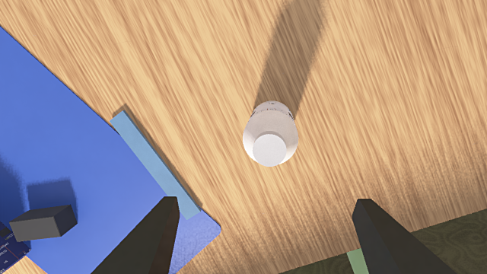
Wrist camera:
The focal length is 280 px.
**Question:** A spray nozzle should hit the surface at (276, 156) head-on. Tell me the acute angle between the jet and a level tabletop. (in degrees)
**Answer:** roughly 90°

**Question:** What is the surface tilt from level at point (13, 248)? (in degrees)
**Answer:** roughly 90°

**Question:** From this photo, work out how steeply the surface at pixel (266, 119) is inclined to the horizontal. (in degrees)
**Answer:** roughly 60°

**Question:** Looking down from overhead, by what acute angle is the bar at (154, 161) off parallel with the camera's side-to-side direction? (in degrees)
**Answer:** roughly 55°

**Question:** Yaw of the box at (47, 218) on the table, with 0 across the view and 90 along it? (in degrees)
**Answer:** roughly 11°

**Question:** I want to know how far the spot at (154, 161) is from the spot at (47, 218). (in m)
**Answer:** roughly 0.18m

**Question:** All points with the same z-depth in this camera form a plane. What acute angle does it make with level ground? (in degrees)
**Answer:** roughly 16°

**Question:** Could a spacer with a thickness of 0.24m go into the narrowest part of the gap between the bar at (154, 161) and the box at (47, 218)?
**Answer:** nope

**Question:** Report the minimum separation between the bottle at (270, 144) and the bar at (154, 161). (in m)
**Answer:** roughly 0.13m

